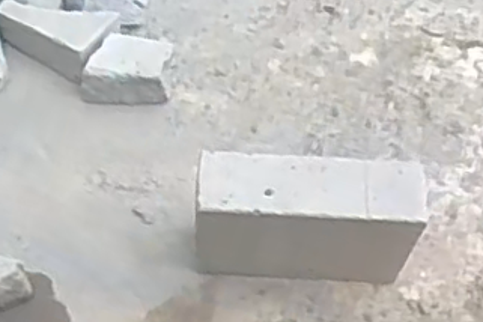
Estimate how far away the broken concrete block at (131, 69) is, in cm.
149.7
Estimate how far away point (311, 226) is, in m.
1.198
